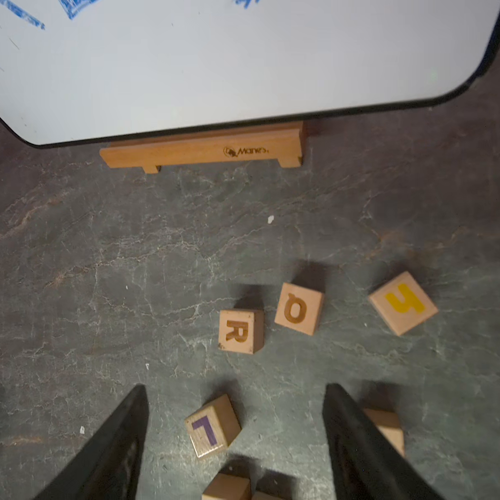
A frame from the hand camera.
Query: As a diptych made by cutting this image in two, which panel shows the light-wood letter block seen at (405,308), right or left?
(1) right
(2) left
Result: 1
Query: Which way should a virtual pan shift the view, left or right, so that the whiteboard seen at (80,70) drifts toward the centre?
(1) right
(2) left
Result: 2
